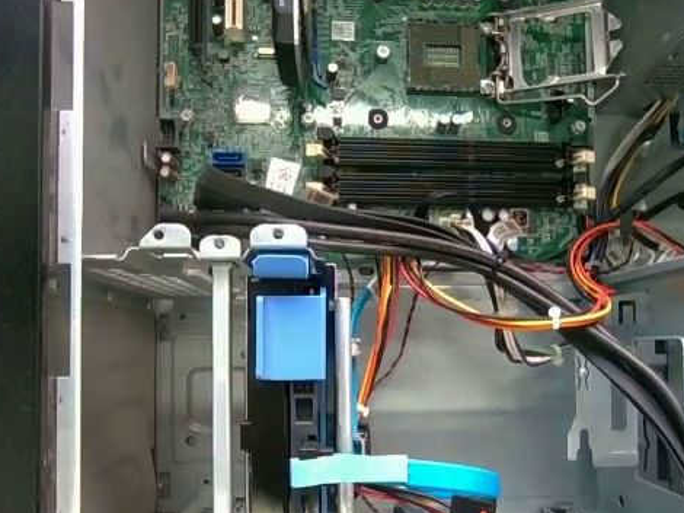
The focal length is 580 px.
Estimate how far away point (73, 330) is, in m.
0.163
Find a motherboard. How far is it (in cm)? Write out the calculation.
Position in the image: (331, 88)
Opposite edges: (160, 115), (587, 115)
Span in the image = 587 - 160 = 427 px
Real span ≈ 24.3 cm
Depth = focal length × real span / span in the image = 580 × 24.3 / 427 = 33.0 cm
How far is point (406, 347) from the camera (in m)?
0.340
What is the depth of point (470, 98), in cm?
33.0
